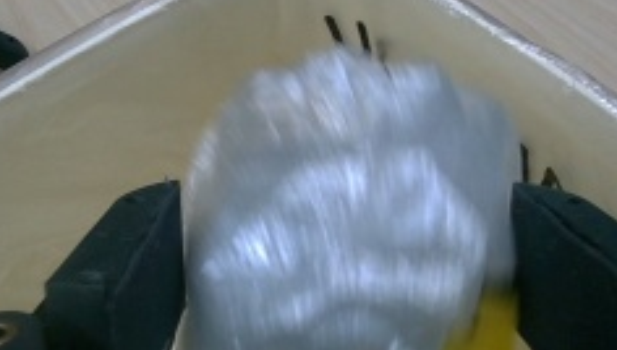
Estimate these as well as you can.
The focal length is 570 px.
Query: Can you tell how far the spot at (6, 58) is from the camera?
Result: 31.6 cm
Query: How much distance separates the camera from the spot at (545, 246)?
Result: 8.8 cm
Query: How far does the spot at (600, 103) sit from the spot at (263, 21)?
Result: 9.5 cm
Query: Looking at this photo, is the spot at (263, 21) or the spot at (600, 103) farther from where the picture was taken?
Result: the spot at (263, 21)
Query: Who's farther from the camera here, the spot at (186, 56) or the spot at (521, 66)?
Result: the spot at (186, 56)
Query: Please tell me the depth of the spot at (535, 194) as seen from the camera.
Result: 9.4 cm
